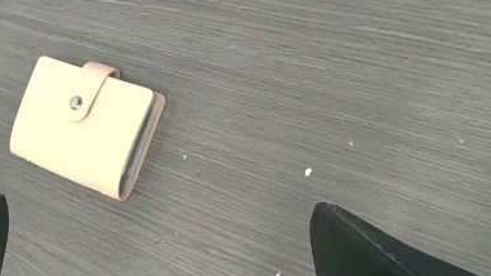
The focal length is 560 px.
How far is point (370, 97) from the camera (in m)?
0.317
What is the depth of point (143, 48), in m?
0.393
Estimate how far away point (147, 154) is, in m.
0.376
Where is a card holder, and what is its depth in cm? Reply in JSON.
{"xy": [86, 114], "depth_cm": 37.6}
